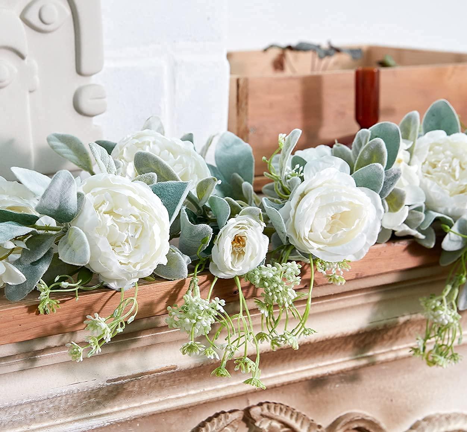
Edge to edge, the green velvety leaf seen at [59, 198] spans 2.8cm.
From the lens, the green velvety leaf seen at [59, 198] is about 64.8cm away.
